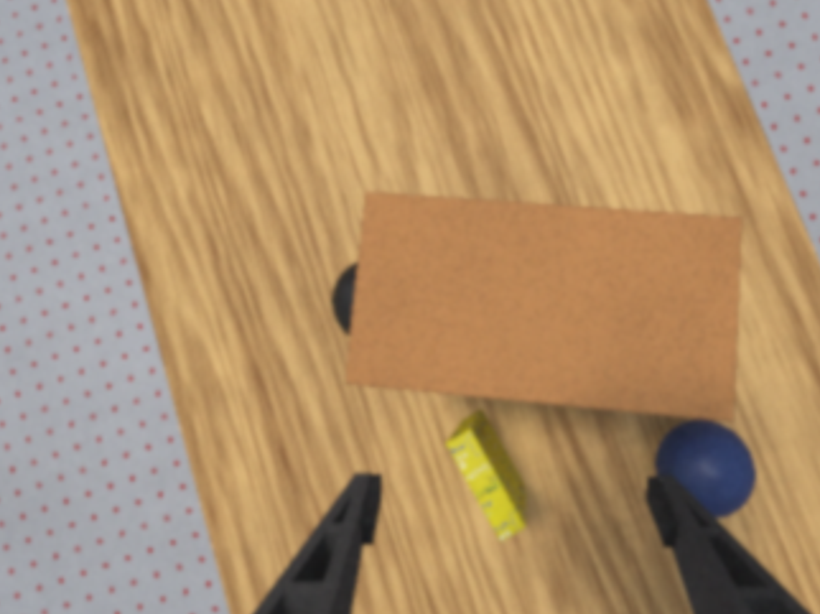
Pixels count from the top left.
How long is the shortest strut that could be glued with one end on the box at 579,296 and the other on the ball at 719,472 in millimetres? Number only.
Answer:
38
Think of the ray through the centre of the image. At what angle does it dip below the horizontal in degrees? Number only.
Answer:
80
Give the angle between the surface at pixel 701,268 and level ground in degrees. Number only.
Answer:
0
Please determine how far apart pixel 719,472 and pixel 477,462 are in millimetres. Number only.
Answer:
163
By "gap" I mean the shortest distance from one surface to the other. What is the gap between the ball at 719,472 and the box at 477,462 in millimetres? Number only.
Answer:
94
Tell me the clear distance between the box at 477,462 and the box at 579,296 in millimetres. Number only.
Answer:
31
